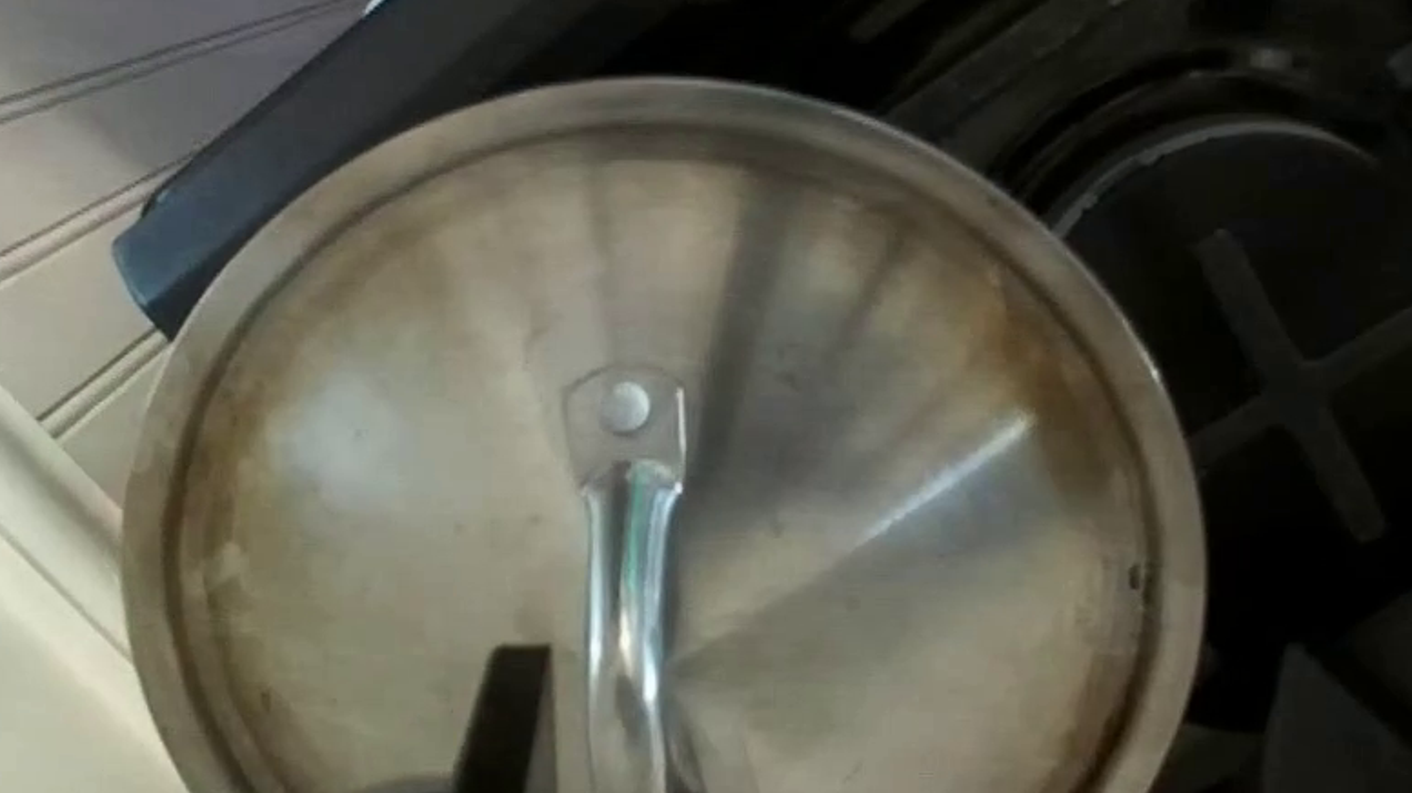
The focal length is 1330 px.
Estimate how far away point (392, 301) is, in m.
0.22
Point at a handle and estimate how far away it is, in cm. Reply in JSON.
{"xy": [628, 408], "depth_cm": 21.6}
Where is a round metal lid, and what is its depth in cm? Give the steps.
Position in the image: (652, 330)
Endpoints: (158, 387), (1197, 634)
Size in pixels = sqrt((1197 - 158)**2 + (634 - 387)**2) = 1068 px
Real size ~ 18.6 cm
Distance from the camera = focal length * real size / size in pixels = 1330 * 18.6 / 1068 = 23.2 cm
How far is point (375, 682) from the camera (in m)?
0.25
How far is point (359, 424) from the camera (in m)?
0.23
